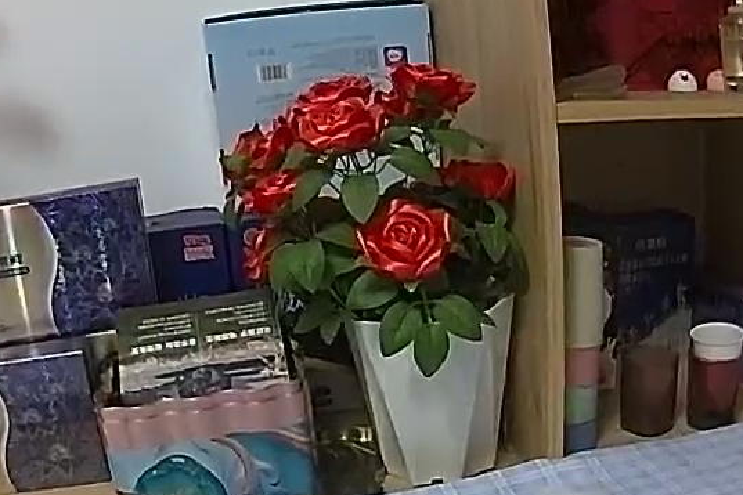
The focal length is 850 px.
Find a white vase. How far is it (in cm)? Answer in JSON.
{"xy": [430, 425], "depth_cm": 84.0}
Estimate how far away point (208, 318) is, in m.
0.94
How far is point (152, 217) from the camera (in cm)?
107.1
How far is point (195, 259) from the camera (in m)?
1.00
